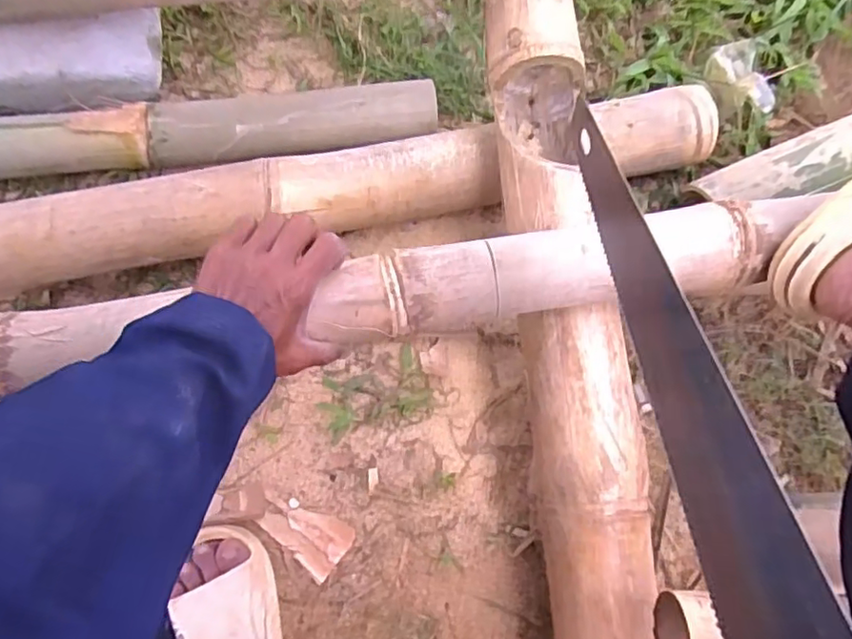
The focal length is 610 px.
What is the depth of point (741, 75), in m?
0.70
